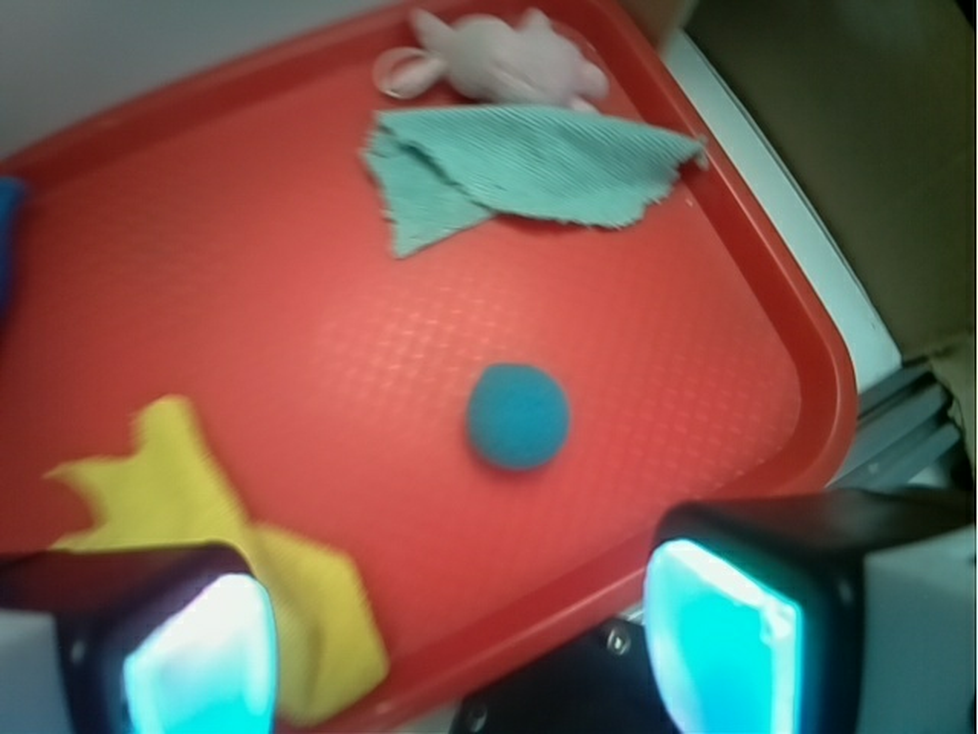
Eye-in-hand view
Turned upside down by a half turn, would the image show the tray near x=277, y=292 in its right half?
yes
If I add a logo on one half, which half keeps it off the part of the tray near x=277, y=292, right or left?
right
